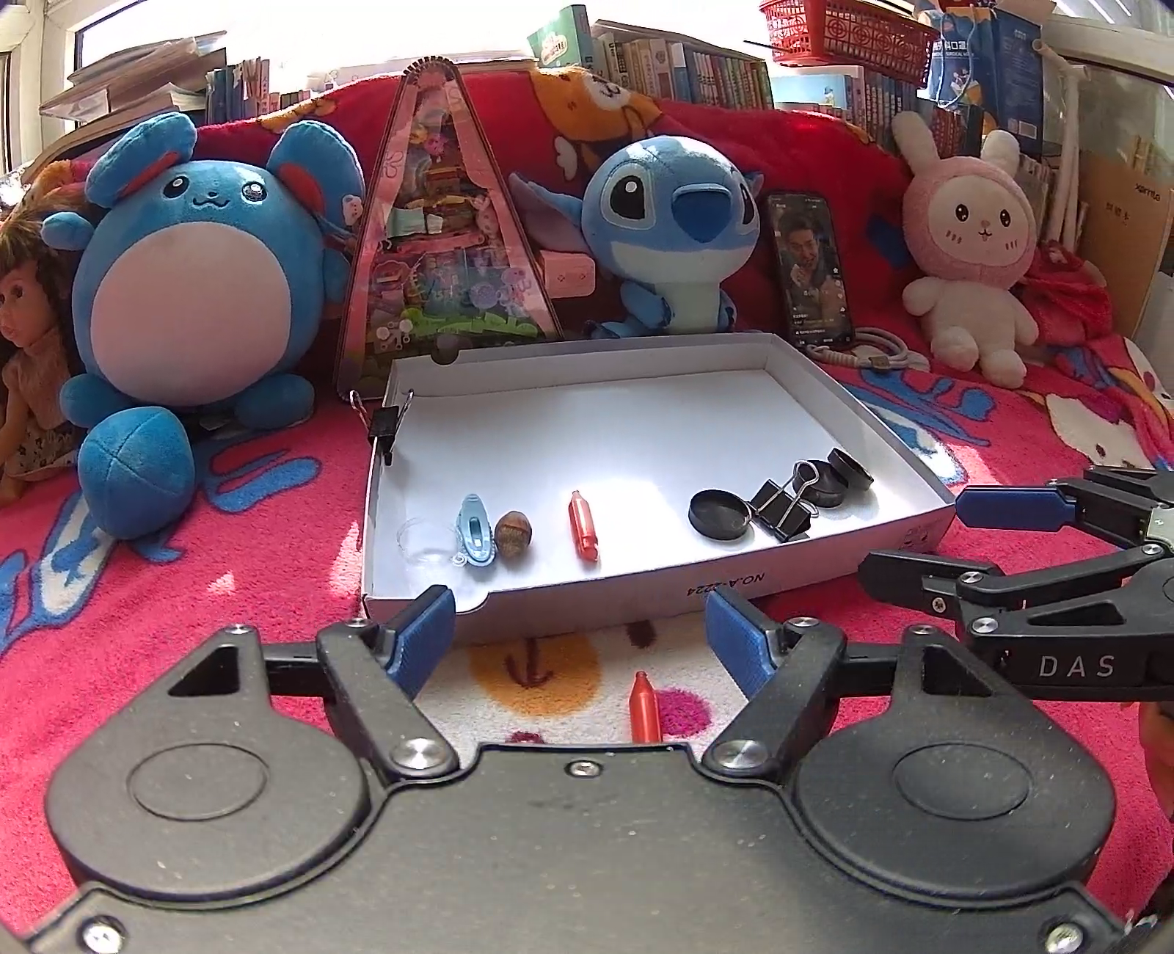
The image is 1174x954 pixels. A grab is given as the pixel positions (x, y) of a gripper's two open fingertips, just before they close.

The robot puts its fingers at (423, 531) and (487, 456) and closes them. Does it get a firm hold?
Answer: No

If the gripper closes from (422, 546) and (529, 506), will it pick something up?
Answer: Yes

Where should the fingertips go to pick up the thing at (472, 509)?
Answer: [[434, 550], [553, 538]]

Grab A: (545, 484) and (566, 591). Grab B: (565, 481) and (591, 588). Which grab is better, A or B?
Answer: B

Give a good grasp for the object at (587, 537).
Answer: [[548, 531], [613, 527]]

